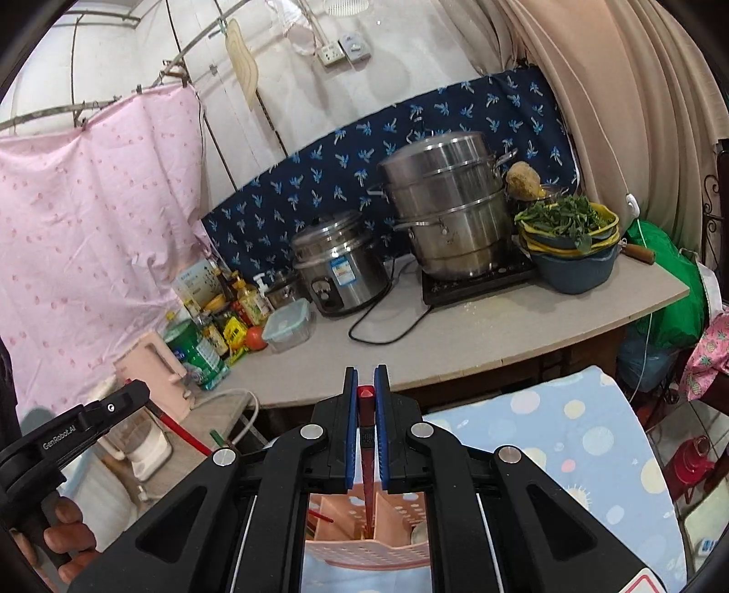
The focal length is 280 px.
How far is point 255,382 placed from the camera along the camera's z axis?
69.8 cm

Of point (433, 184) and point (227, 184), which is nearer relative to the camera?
point (433, 184)

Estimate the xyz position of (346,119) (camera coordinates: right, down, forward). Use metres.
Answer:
(-0.072, -0.693, 0.880)

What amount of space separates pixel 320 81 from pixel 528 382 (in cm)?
120.7

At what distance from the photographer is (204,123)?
0.919 m

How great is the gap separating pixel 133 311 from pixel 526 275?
3.715 feet

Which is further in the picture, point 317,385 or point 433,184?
point 317,385

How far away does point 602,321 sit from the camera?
384mm

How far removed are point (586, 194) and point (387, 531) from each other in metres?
0.989

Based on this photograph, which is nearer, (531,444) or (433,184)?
(531,444)

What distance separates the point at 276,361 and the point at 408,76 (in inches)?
41.95

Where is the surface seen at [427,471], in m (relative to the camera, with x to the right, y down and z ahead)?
(0.016, 0.044, 0.066)

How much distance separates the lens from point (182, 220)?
3.015 feet

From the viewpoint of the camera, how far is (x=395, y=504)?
0.241m

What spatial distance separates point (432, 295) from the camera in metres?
0.648

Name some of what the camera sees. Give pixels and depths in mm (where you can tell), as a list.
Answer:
- blue dotted cloth (569, 438): 281 mm
- red chopstick (182, 433)

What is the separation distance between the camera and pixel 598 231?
1.252 feet

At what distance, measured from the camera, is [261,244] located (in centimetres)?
109.2
